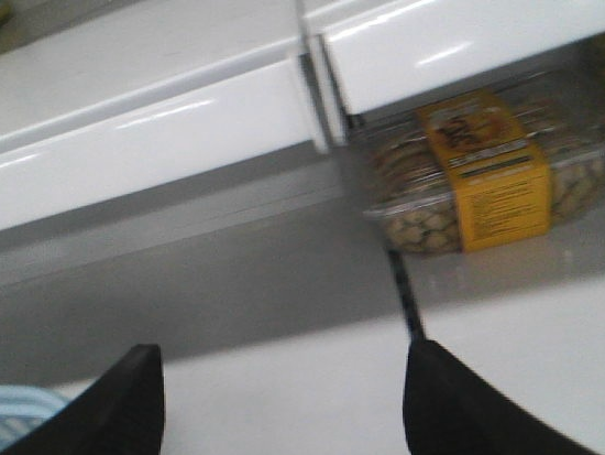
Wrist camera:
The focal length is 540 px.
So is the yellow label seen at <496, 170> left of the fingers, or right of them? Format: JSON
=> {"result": "right"}
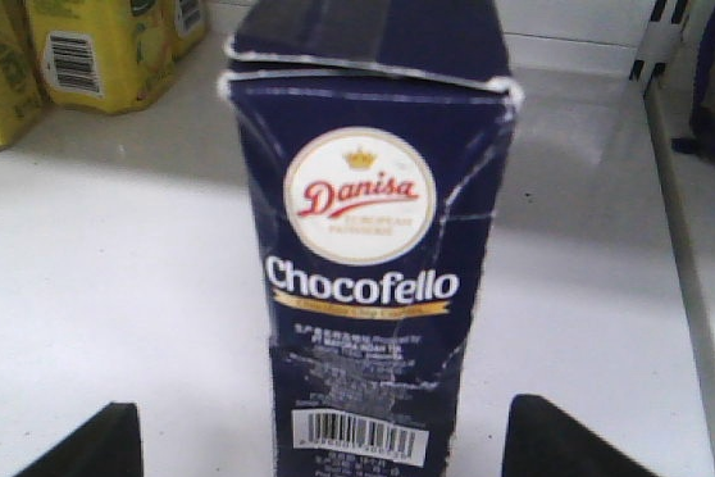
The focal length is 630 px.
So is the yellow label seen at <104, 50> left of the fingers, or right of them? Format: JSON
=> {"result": "left"}
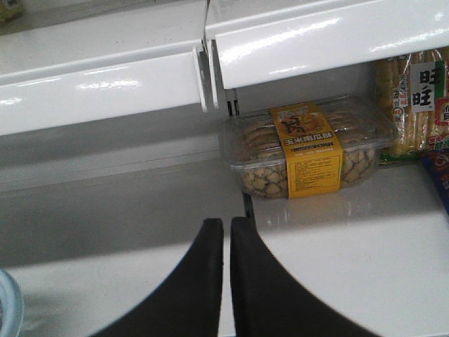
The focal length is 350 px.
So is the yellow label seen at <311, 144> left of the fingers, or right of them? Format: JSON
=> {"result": "right"}
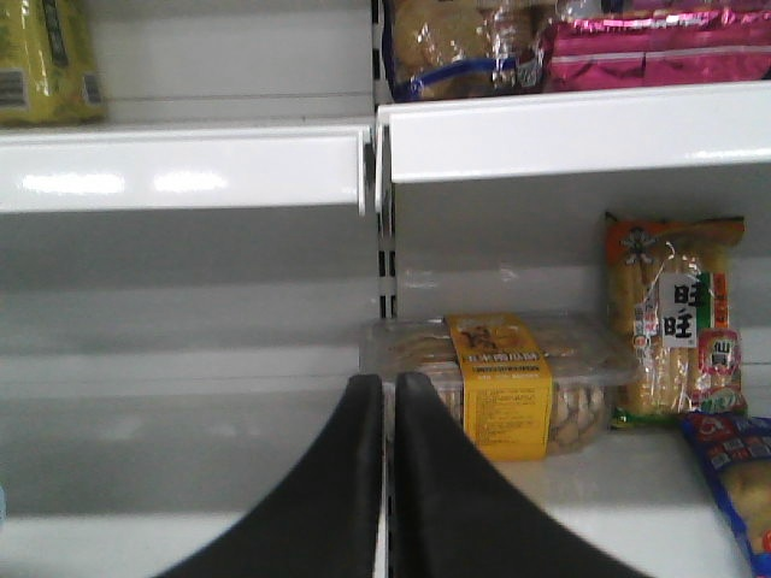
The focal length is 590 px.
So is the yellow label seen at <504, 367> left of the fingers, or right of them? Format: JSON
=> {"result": "right"}
